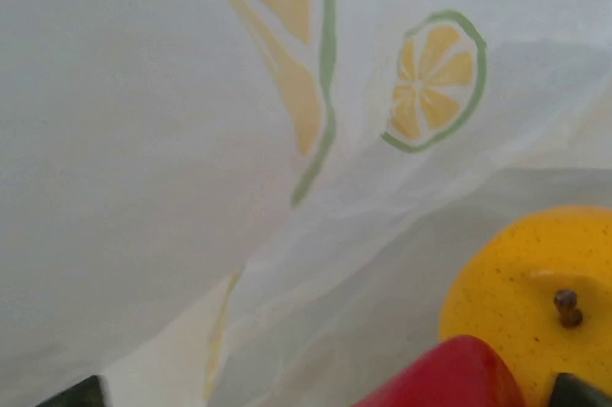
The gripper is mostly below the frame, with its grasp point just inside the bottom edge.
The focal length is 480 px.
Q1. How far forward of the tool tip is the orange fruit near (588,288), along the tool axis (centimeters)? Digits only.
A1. 2.9

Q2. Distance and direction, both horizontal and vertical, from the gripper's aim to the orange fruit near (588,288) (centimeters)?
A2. right: 6.4 / up: 0.8

